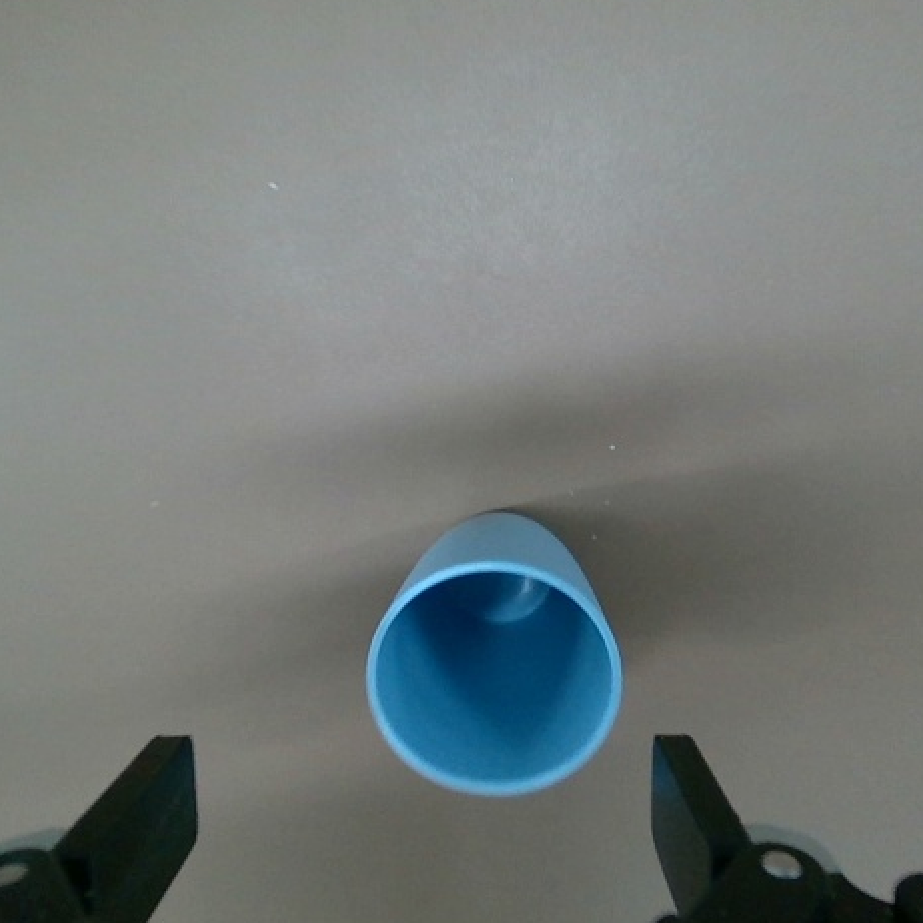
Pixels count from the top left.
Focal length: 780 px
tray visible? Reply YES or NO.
NO
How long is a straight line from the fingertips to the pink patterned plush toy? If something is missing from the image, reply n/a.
n/a
